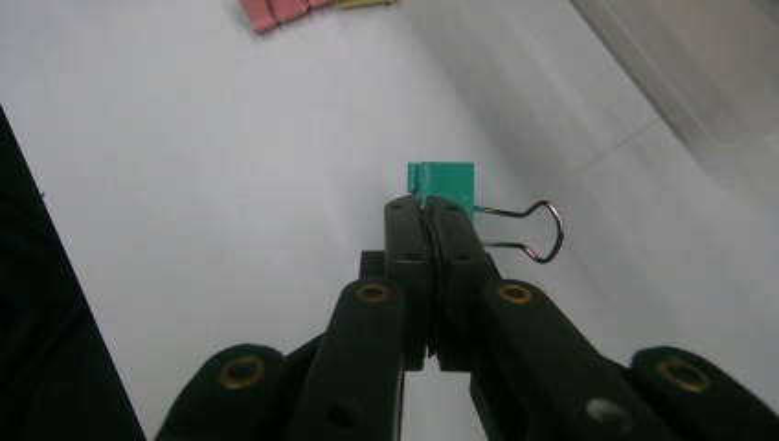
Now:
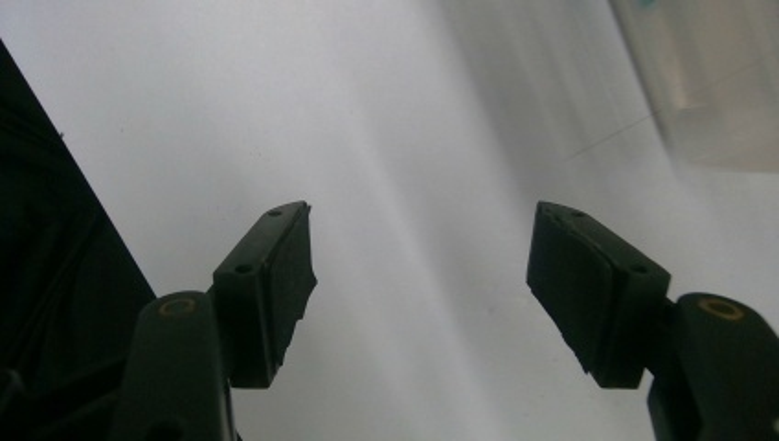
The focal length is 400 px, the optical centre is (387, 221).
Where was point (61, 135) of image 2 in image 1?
[42, 195]
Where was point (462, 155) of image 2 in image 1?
hidden
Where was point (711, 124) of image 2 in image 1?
[728, 117]
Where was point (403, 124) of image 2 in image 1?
[398, 150]
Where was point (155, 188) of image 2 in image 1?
[133, 241]
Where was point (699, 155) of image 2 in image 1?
[725, 149]
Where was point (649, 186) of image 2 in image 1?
[680, 188]
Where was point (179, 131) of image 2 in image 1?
[164, 179]
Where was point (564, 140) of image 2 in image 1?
[573, 149]
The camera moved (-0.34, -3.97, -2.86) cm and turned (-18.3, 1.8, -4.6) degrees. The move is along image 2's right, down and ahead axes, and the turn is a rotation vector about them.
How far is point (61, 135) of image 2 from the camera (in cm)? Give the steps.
Same point in image 1: (42, 195)
Lens distortion: small
Corrected for the turn = (42, 195) rotated by (18.3, -1.8, 4.6) degrees = (-4, 23)
Disparity in y = 23 - 135 = -112 px
Pixels from centre = 23 - 221 = -198 px
Depth = (focal length * move down - pixels from centre * move ahead) / disparity = (400 * (-3.97) - (-198) * (-2.86)) / (-112) = (-1588 - 566.28) / (-112) = -2154.28 / (-112) = 19.2 cm
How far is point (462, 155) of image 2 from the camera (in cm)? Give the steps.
Same point in image 1: hidden, so can't triangulate
Estimated depth ~ 18.8 cm
